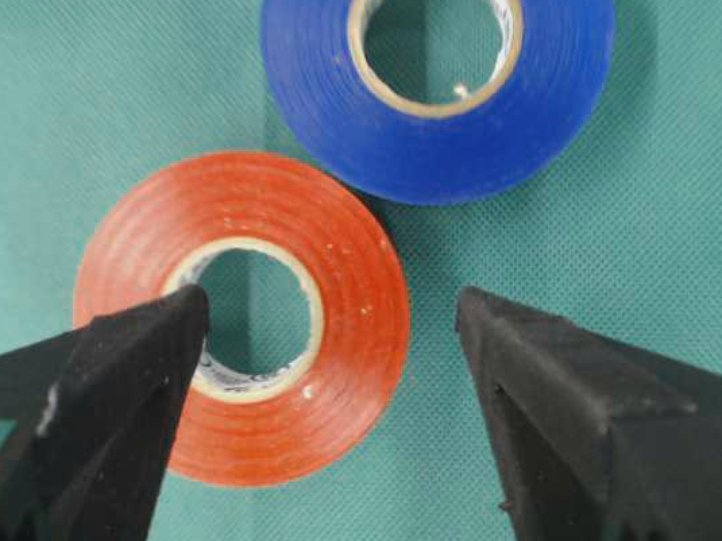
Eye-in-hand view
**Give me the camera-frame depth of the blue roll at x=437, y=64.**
Around 20 centimeters

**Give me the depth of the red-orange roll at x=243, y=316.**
Around 21 centimeters

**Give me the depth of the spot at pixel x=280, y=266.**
Around 21 centimeters

